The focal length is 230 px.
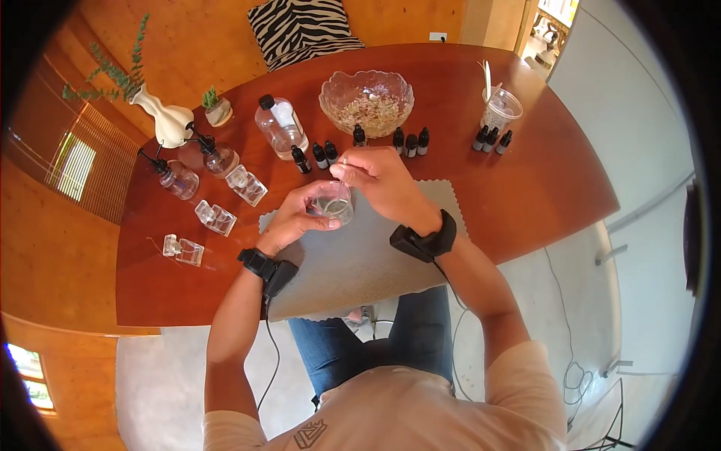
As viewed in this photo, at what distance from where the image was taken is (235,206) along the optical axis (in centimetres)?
46.5

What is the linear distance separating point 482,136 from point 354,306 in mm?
419

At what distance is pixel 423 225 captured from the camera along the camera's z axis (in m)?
0.271

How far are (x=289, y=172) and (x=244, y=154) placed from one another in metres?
0.145

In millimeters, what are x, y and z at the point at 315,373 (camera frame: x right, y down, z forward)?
(-86, 360, 533)

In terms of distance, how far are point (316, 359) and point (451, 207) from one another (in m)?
0.487

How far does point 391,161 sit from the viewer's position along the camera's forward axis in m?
0.249

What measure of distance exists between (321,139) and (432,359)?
0.579 m

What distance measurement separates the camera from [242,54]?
1368 millimetres

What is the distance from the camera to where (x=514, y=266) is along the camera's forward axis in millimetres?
1110

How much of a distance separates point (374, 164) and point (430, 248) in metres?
0.126

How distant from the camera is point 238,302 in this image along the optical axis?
1.093 feet

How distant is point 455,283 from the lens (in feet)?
1.048

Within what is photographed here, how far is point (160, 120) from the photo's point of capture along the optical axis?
0.444 m

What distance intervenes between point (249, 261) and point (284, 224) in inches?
3.24

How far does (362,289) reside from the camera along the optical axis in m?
0.381

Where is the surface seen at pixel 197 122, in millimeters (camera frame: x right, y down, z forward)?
(-476, -361, 548)

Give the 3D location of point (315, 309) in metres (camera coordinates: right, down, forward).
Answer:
(-0.058, 0.125, 0.387)
